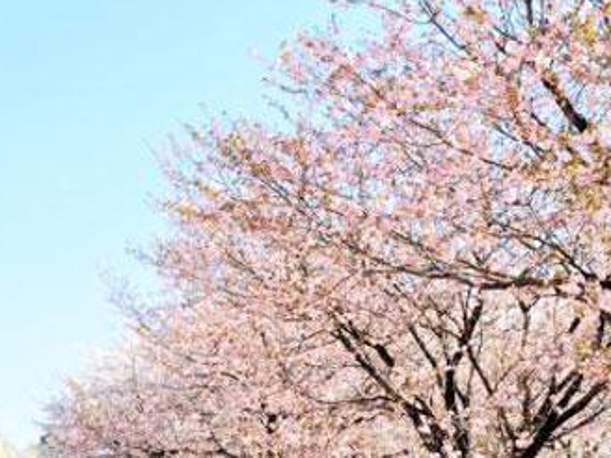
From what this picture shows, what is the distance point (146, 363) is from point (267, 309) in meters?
19.5

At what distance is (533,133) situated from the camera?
1085 centimetres

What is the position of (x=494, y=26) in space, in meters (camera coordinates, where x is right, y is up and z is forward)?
(1.96, 2.11, 11.08)

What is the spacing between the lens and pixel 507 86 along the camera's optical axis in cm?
1068

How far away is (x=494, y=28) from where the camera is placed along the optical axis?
35.7 ft

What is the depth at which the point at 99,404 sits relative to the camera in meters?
36.6

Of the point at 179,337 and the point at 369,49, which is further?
the point at 179,337

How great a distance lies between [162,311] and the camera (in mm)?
30707

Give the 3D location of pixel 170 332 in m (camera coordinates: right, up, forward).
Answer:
(-3.55, -2.77, 29.96)

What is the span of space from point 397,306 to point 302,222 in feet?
13.6

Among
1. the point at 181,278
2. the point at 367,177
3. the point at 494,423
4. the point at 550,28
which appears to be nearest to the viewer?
the point at 550,28

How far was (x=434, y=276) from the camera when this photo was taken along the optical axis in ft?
40.0

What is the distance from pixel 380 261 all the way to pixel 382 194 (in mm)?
1478

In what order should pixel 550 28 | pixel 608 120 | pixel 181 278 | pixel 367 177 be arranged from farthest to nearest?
pixel 181 278
pixel 367 177
pixel 608 120
pixel 550 28

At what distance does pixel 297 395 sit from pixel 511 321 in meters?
4.62

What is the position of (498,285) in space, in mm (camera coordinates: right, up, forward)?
(2177, -645, 12096)

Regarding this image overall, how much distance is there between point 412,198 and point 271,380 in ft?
36.5

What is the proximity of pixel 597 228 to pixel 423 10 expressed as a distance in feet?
11.1

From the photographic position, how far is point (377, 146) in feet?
46.9

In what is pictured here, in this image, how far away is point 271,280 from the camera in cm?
1704

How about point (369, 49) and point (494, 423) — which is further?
point (494, 423)

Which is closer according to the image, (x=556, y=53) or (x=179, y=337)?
(x=556, y=53)

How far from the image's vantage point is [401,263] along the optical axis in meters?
13.7
